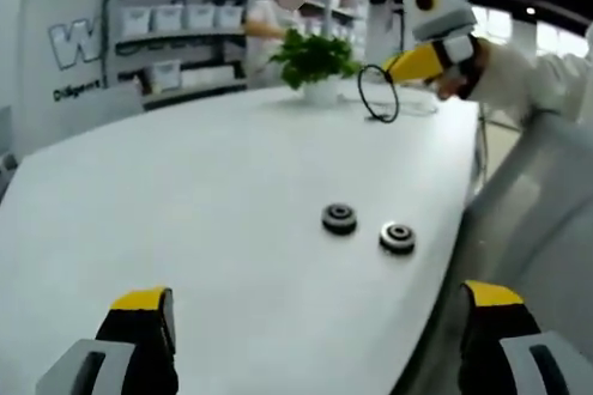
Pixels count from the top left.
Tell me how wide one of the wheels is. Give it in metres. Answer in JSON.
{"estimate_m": 0.041}

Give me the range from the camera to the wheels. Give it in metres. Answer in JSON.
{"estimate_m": 0.294}

